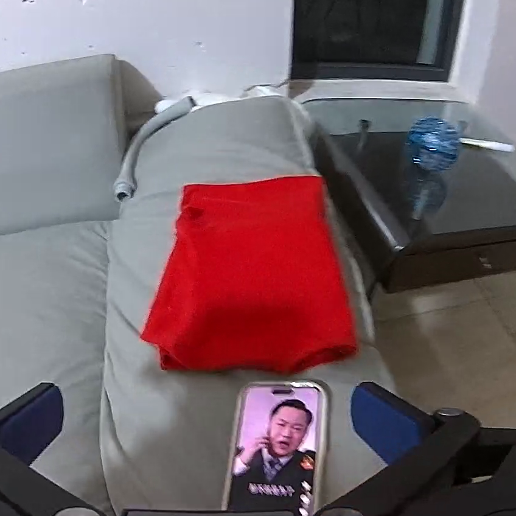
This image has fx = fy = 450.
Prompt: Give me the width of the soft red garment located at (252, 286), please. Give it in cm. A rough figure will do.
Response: 20 centimeters.

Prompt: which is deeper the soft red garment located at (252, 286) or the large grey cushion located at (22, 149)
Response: The large grey cushion.

